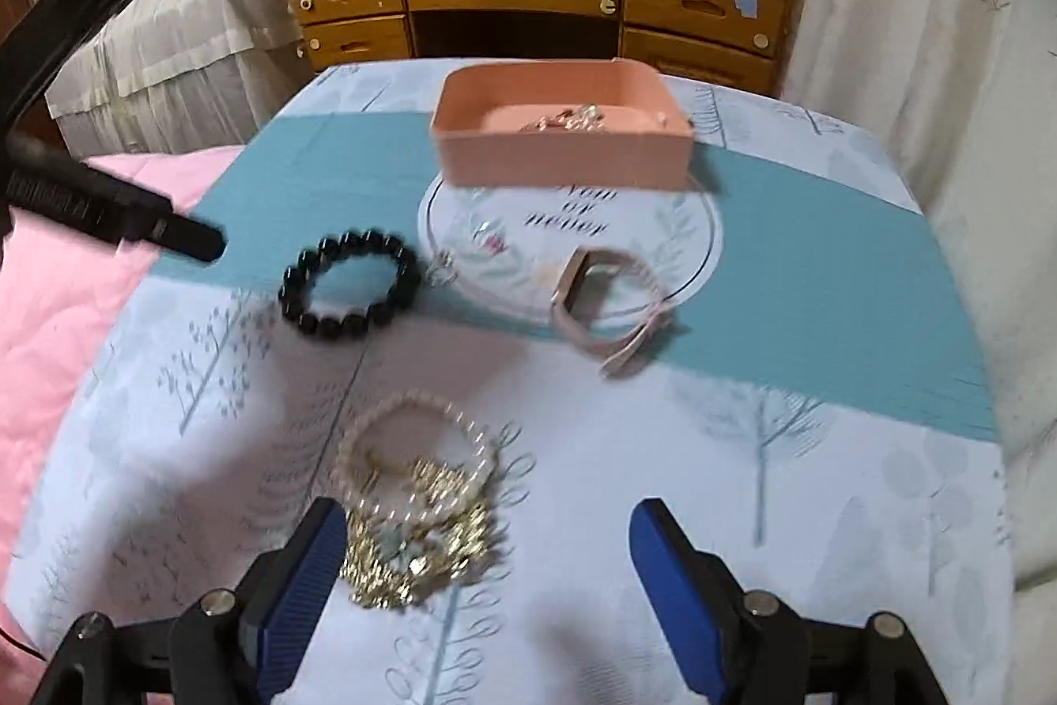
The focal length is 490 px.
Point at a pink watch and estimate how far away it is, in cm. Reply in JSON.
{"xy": [611, 350], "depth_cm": 23.8}
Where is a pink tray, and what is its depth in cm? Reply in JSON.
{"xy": [642, 147], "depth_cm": 28.3}
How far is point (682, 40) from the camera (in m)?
0.764
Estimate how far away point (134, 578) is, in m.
0.200
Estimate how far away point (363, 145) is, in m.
0.374
